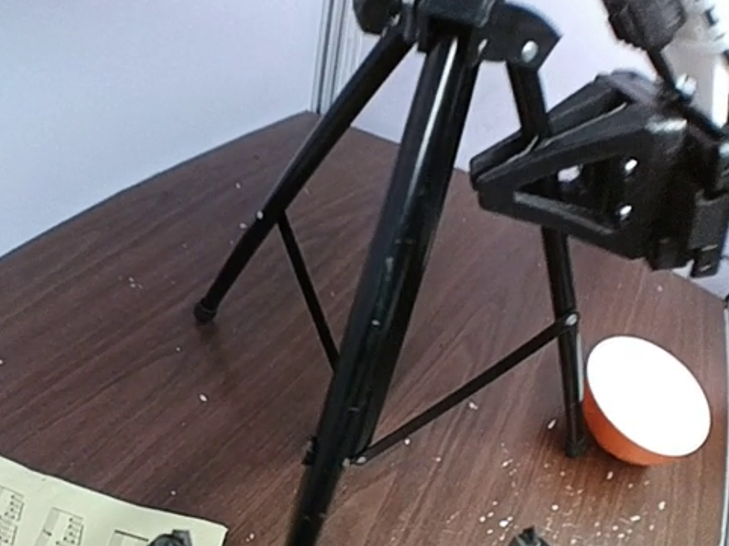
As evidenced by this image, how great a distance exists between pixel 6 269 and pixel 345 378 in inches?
17.09

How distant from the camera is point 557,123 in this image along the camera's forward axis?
20.4cm

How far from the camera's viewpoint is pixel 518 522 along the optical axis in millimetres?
307

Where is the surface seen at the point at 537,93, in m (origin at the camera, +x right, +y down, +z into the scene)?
(0.066, -0.069, 0.179)

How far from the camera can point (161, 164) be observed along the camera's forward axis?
1.948 feet

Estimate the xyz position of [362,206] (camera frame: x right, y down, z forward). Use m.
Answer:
(-0.003, -0.078, 0.593)

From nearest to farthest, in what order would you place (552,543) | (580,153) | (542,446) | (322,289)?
(580,153)
(552,543)
(542,446)
(322,289)

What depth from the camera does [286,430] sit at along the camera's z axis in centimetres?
34.1

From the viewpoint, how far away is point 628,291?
21.66 inches

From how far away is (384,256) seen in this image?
15.1 cm

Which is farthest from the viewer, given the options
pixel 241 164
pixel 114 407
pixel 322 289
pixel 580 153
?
pixel 241 164

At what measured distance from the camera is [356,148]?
0.72 metres

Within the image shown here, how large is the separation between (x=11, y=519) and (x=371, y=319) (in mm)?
279

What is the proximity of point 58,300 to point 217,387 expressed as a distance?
17.9cm

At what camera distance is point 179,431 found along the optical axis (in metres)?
0.32

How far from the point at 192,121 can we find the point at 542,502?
57.8 centimetres

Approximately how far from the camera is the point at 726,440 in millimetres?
386

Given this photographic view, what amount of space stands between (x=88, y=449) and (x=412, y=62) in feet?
2.26

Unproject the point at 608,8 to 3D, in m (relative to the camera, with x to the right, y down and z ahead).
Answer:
(0.102, -0.111, 0.178)

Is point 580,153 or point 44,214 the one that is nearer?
point 580,153

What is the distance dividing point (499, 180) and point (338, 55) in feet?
2.23

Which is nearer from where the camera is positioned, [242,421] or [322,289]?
[242,421]

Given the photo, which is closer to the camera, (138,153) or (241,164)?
(138,153)
